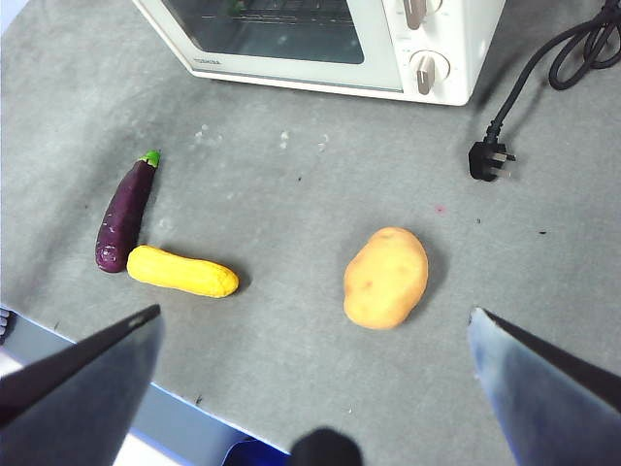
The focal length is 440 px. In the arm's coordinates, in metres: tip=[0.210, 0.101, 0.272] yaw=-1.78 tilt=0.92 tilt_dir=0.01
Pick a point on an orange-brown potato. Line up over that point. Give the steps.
Orange-brown potato: pixel (387, 277)
Where the gripper would land: (406, 420)
Offset right in the image ~ 0.000 m
Offset up in the image ~ 0.099 m
Image right, in the arm's axes = (cos(yaw), sin(yaw)) = (cos(-1.78), sin(-1.78)) = (-0.208, -0.978)
Image up, in the arm's axes = (-sin(yaw), cos(yaw)) = (0.978, -0.208)
Move = offset right * image right + offset up * image up = 0.000 * (-0.208, -0.978) + 0.099 * (0.978, -0.208) = (0.097, -0.021) m
Goal = tip + move = (0.210, 0.101) + (0.097, -0.021) = (0.307, 0.080) m
Distance to move = sqrt(0.097**2 + (-0.021)**2) = 0.099 m
Lined up before the move (within 0.02 m)? 0.099 >= 0.02, so no
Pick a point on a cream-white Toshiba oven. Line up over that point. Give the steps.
Cream-white Toshiba oven: pixel (330, 40)
Where the gripper would land: (406, 420)
Offset right in the image ~ -0.031 m
Offset up in the image ~ 0.327 m
Image right, in the arm's axes = (cos(yaw), sin(yaw)) = (cos(-1.78), sin(-1.78)) = (-0.208, -0.978)
Image up, in the arm's axes = (-sin(yaw), cos(yaw)) = (0.978, -0.208)
Move = offset right * image right + offset up * image up = -0.031 * (-0.208, -0.978) + 0.327 * (0.978, -0.208) = (0.326, -0.038) m
Goal = tip + move = (0.210, 0.101) + (0.326, -0.038) = (0.536, 0.063) m
Distance to move = sqrt(0.326**2 + (-0.038)**2) = 0.328 m
Lined up before the move (within 0.02 m)? 0.328 >= 0.02, so no
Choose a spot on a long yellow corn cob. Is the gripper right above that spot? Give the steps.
Long yellow corn cob: pixel (182, 271)
Where the gripper would land: (406, 420)
Offset right in the image ~ -0.208 m
Offset up in the image ~ 0.140 m
Image right, in the arm's axes = (cos(yaw), sin(yaw)) = (cos(-1.78), sin(-1.78)) = (-0.208, -0.978)
Image up, in the arm's axes = (-sin(yaw), cos(yaw)) = (0.978, -0.208)
Move = offset right * image right + offset up * image up = -0.208 * (-0.208, -0.978) + 0.140 * (0.978, -0.208) = (0.180, 0.174) m
Goal = tip + move = (0.210, 0.101) + (0.180, 0.174) = (0.390, 0.275) m
Distance to move = sqrt(0.180**2 + 0.174**2) = 0.250 m
Lined up (within 0.02 m)? 0.250 >= 0.02, so no
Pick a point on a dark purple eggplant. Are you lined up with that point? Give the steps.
Dark purple eggplant: pixel (124, 215)
Where the gripper would land: (406, 420)
Offset right in the image ~ -0.301 m
Offset up in the image ~ 0.224 m
Image right, in the arm's axes = (cos(yaw), sin(yaw)) = (cos(-1.78), sin(-1.78)) = (-0.208, -0.978)
Image up, in the arm's axes = (-sin(yaw), cos(yaw)) = (0.978, -0.208)
Move = offset right * image right + offset up * image up = -0.301 * (-0.208, -0.978) + 0.224 * (0.978, -0.208) = (0.282, 0.248) m
Goal = tip + move = (0.210, 0.101) + (0.282, 0.248) = (0.492, 0.349) m
Distance to move = sqrt(0.282**2 + 0.248**2) = 0.376 m
Lined up (within 0.02 m)? 0.376 >= 0.02, so no
